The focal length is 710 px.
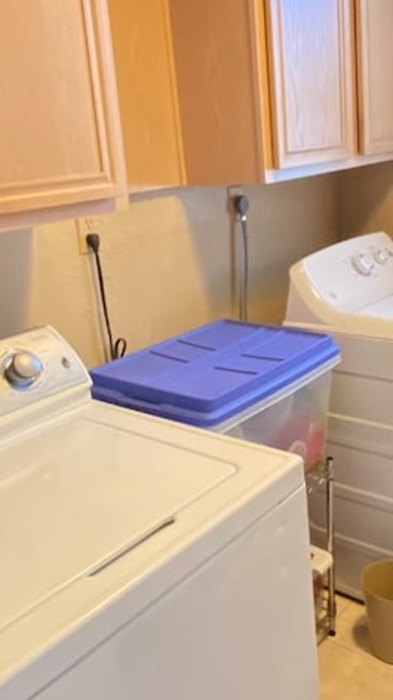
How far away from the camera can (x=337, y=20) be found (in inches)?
78.3

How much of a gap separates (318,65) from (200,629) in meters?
1.53

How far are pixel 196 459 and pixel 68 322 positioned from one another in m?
0.72

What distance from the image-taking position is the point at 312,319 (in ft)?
6.86

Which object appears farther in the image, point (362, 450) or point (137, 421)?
point (362, 450)

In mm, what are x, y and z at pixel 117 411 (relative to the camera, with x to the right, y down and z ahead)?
(-163, 125, 1511)

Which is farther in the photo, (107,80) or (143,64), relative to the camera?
(143,64)

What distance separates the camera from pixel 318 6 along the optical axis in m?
1.91

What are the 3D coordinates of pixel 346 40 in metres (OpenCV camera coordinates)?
(0.44, -0.91, 2.04)

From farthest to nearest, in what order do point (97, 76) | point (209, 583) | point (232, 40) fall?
point (232, 40)
point (97, 76)
point (209, 583)

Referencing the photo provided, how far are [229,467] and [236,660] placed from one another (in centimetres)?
30

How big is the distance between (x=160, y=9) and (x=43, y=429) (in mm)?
1195

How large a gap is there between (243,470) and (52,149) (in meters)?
0.69

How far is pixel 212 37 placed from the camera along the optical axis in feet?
6.02

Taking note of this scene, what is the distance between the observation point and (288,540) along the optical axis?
1.21 meters

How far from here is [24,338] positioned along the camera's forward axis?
1501 millimetres

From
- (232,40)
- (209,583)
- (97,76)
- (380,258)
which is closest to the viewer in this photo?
(209,583)

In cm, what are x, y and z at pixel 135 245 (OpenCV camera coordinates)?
(-17, -30, 199)

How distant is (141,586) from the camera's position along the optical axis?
945 millimetres

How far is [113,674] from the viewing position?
0.93m

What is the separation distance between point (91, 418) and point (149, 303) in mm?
638

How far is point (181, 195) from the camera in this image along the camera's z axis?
82.5 inches

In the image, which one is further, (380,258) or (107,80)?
(380,258)
